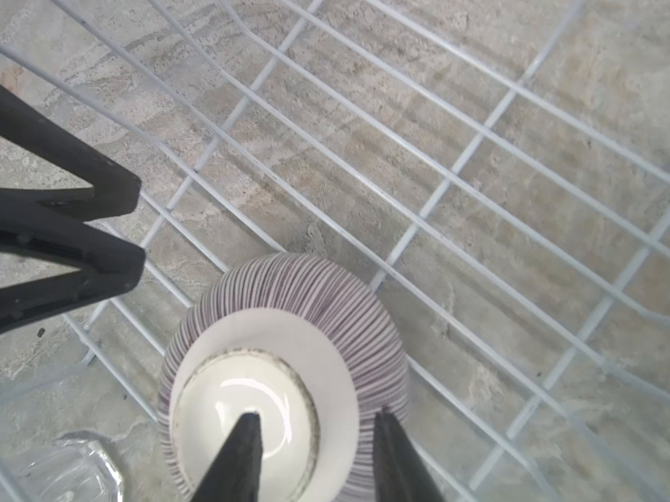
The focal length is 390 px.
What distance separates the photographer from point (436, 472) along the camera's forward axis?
7.96 inches

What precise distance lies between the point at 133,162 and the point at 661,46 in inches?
11.74

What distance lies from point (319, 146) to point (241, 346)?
0.108 meters

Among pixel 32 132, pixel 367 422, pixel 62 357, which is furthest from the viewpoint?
pixel 62 357

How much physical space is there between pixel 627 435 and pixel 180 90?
292 mm

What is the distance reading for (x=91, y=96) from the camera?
0.241m

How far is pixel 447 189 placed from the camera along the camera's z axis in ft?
0.677

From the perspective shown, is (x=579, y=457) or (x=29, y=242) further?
(x=579, y=457)

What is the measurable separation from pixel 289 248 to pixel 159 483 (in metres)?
0.142

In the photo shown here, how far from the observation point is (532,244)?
20.0cm

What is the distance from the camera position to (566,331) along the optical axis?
181 millimetres

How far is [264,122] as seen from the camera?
0.732 feet

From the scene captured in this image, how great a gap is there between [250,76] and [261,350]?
0.167 meters

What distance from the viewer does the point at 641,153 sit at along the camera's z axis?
0.195 m

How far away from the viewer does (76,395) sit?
0.231 metres

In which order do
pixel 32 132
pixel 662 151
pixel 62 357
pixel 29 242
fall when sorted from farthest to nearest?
pixel 62 357 > pixel 662 151 > pixel 32 132 > pixel 29 242

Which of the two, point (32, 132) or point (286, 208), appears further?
point (286, 208)

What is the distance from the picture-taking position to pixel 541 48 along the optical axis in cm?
20.3

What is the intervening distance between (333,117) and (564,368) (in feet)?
0.551

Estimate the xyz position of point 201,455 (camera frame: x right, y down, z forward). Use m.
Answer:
(-0.042, 0.059, 0.123)

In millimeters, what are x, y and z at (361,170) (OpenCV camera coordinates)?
(13, -43, 214)

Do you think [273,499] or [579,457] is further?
[579,457]

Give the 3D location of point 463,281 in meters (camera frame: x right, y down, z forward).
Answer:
(0.065, 0.014, 0.204)
